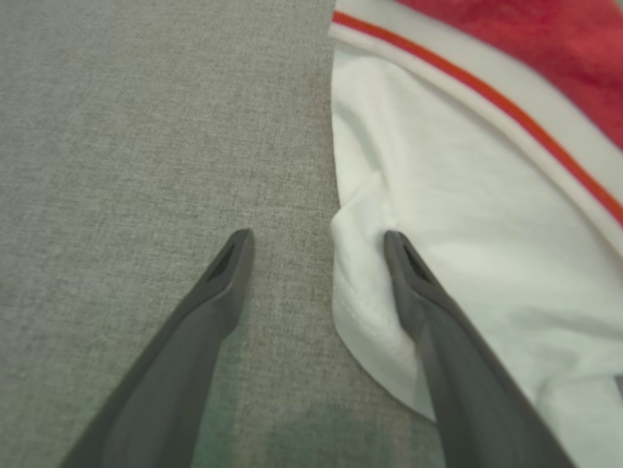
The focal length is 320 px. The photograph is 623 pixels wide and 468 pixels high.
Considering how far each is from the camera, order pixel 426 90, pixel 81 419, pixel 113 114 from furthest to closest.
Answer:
pixel 113 114
pixel 426 90
pixel 81 419

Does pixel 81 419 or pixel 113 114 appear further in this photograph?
pixel 113 114

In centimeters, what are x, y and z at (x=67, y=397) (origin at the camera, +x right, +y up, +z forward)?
(-6.7, -4.5, 8.5)

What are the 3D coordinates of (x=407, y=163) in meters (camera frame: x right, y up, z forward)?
(0.032, 0.024, 0.105)

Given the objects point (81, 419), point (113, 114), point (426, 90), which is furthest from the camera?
point (113, 114)

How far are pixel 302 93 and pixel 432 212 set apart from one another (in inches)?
3.08

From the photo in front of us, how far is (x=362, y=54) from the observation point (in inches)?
4.41

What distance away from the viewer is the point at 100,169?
0.382 ft

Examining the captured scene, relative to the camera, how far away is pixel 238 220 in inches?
4.28

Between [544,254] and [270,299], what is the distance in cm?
8.2

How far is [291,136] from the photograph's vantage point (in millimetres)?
126

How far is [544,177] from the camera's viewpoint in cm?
9.4

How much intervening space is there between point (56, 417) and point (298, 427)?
0.214 ft

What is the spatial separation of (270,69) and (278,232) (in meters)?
0.086

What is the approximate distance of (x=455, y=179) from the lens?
0.328 ft

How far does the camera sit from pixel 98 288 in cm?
9.7

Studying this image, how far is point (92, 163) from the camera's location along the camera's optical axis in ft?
0.387

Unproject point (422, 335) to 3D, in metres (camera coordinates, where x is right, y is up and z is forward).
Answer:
(0.026, -0.024, 0.074)

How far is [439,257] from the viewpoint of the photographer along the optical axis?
0.319ft

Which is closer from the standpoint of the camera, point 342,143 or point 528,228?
point 528,228

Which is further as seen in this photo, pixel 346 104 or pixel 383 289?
pixel 346 104

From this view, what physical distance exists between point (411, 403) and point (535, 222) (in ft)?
0.207

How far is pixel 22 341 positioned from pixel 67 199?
0.049m
